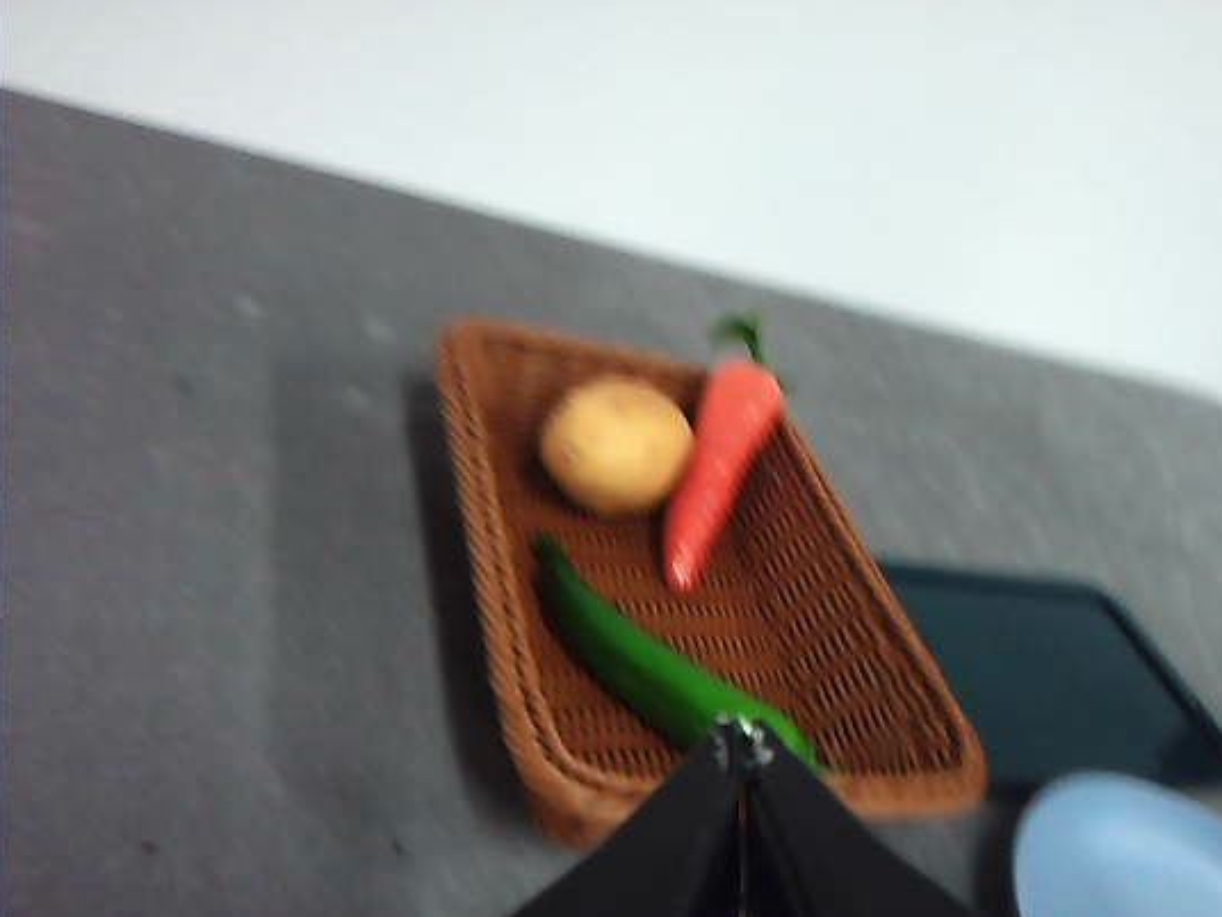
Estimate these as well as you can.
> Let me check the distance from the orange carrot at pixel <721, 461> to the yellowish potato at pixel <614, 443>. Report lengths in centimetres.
Best guess: 6.6 cm.
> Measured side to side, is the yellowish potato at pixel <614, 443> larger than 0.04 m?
yes
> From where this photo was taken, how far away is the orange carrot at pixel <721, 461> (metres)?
That's 0.516 m.
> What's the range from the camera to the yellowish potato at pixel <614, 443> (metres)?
Its depth is about 0.472 m.
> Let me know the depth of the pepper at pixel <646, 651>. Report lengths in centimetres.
41.2 cm or so.
